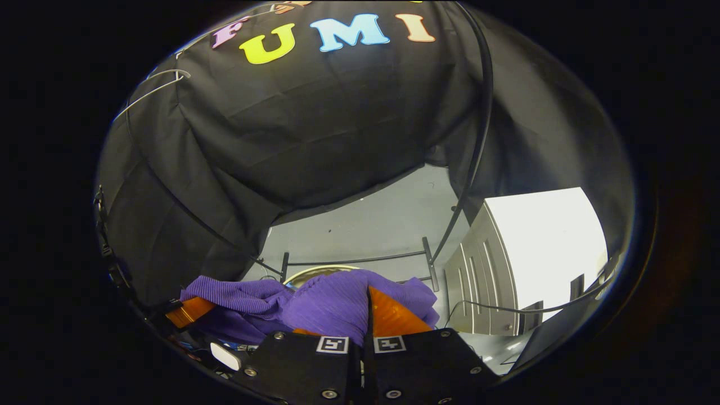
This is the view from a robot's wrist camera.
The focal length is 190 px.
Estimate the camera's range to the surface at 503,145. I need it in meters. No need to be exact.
about 0.64 meters

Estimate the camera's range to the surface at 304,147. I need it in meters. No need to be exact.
about 0.94 meters

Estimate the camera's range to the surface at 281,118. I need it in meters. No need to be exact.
about 0.76 meters

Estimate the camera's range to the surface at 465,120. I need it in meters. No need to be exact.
about 0.88 meters

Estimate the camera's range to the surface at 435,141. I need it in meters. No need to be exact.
about 1.10 meters

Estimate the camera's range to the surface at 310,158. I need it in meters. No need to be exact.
about 1.01 meters

